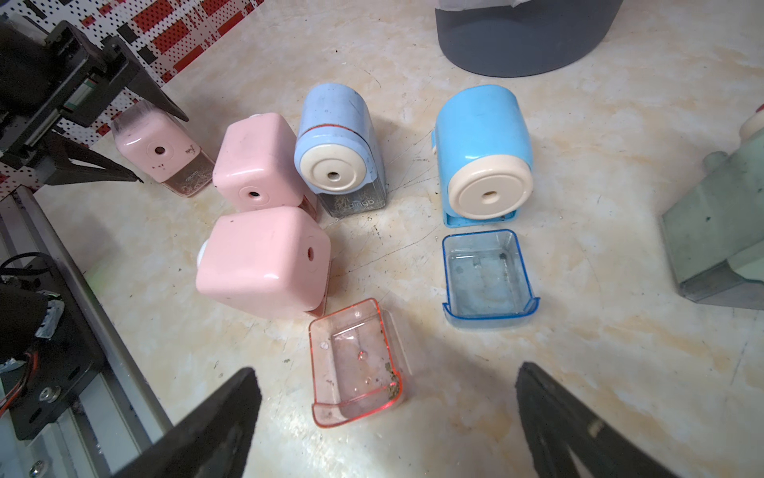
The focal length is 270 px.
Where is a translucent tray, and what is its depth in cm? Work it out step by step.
Position in the image: (356, 375)
Endpoints: (313, 375), (390, 350)
Size in the image = √((390 - 313)² + (375 - 350)²) = 81 px
True size ≈ 6.0 cm
Depth = focal length · true size / size in the image = 270 · 6.0 / 81 = 20.0 cm
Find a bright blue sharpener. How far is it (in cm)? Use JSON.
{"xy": [481, 140], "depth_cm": 15.8}
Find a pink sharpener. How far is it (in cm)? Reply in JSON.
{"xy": [266, 251], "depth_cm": 15.8}
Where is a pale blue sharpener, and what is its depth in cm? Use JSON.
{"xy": [338, 158], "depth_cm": 18.5}
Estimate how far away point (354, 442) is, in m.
0.174
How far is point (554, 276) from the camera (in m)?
0.194
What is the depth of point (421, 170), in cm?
26.5
